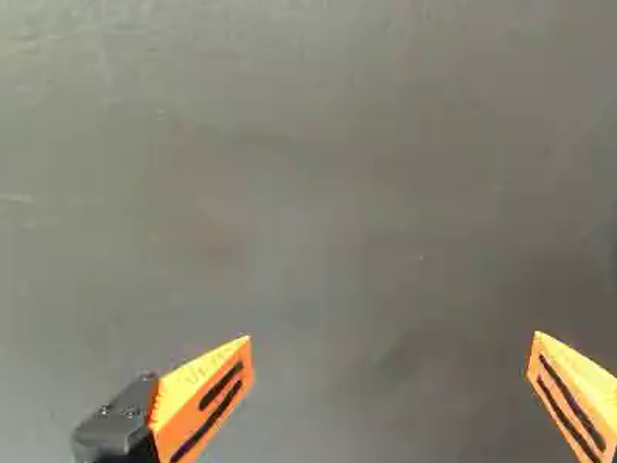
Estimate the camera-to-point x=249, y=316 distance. 28.1 cm
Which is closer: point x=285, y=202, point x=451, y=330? Point x=285, y=202
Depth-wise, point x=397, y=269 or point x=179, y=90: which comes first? Point x=179, y=90
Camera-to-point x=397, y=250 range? 27.1 cm
